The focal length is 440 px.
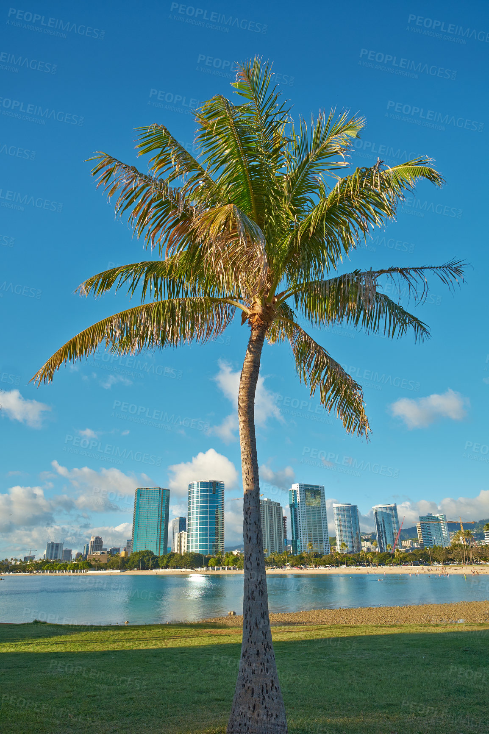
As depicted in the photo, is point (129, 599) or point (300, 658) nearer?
point (300, 658)

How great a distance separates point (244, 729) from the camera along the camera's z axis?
4754 mm

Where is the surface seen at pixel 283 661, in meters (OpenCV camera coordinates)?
(0.86, 6.55, 9.90)

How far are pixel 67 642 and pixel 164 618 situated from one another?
702 inches

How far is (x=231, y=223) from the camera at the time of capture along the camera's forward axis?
5969 mm

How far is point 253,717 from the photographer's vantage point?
479 cm

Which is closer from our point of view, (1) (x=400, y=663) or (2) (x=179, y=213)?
(2) (x=179, y=213)

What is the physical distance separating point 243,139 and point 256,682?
6.99 m

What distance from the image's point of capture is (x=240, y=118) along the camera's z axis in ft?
21.1

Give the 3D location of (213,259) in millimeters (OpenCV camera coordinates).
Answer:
(-433, -1498, 6176)

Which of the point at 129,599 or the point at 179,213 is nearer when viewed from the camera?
the point at 179,213

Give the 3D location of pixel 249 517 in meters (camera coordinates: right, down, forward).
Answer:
(0.07, 1.97, 5.82)

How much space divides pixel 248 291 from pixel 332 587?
62672mm

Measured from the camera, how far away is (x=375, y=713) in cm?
605

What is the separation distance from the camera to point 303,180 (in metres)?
7.14

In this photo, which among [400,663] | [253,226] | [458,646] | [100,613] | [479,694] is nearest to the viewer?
[253,226]

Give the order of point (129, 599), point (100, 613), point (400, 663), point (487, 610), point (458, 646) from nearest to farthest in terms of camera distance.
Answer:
1. point (400, 663)
2. point (458, 646)
3. point (487, 610)
4. point (100, 613)
5. point (129, 599)

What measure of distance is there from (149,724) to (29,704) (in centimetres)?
216

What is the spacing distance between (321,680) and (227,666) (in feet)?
7.93

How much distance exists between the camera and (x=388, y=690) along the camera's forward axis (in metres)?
7.23

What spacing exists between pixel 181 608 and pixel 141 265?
36563mm

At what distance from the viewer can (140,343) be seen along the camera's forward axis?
759 cm

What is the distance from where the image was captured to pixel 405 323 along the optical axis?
735 centimetres
